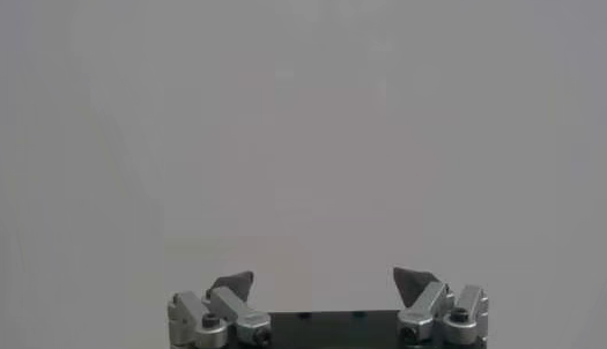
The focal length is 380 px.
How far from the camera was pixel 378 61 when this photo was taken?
0.45 meters

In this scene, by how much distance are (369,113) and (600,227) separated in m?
0.33

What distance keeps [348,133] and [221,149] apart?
14.8 cm

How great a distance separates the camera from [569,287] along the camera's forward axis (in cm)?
45.4

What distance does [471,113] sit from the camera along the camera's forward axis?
0.45m

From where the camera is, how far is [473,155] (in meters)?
0.45

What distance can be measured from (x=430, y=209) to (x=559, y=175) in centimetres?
17.4

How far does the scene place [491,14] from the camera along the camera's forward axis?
454mm

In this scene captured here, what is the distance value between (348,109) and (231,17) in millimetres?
169

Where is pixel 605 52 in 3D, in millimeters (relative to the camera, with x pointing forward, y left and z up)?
(470, -378, 152)

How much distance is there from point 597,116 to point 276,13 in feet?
1.37

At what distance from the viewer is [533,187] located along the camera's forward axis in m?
0.46

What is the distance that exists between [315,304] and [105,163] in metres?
0.29

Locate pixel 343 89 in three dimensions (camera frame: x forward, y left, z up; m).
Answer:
(0.449, -0.048, 0.098)

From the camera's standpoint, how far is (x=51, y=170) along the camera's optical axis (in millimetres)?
444

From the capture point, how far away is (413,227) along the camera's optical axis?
449 millimetres

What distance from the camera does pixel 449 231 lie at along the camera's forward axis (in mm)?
452

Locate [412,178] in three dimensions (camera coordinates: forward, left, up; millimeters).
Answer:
(449, -129, -5)
